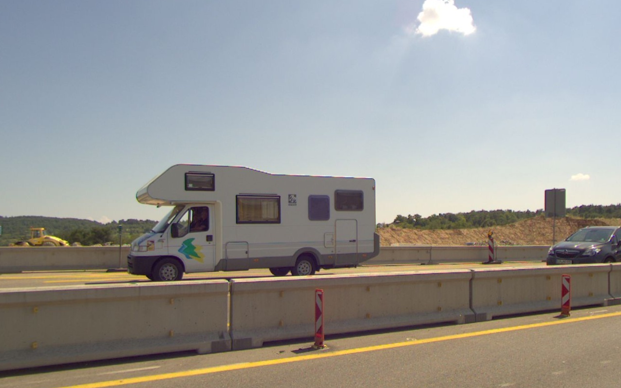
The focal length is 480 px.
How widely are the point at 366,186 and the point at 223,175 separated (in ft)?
13.7

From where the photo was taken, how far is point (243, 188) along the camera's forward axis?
1256cm

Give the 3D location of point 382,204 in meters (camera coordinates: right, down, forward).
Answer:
(2.18, 0.31, 14.46)

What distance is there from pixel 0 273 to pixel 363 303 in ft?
38.9

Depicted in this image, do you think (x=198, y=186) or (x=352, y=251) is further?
(x=352, y=251)

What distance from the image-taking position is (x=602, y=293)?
30.9 ft

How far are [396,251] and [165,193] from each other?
11.3m

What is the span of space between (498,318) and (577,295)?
1.98 metres

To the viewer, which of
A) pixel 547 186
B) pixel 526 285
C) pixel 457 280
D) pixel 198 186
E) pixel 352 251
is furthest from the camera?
pixel 547 186

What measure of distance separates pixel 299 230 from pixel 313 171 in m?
1.73

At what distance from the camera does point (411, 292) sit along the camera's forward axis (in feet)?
23.4

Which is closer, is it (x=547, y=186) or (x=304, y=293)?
(x=304, y=293)

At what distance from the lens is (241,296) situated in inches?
230

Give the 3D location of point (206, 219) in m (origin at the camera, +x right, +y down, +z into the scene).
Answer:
(-2.95, 0.71, 13.64)

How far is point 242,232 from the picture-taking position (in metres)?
12.5

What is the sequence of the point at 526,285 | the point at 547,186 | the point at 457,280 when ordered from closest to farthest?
the point at 457,280 → the point at 526,285 → the point at 547,186

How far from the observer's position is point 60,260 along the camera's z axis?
15653 mm

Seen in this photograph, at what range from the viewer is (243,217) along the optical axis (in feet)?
41.1

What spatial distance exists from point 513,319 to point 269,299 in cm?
408

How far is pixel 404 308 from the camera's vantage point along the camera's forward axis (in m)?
7.04

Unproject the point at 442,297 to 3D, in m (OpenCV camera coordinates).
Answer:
(2.06, 1.55, 7.39)

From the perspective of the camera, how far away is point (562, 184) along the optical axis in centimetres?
2735

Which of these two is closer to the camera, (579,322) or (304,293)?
(304,293)
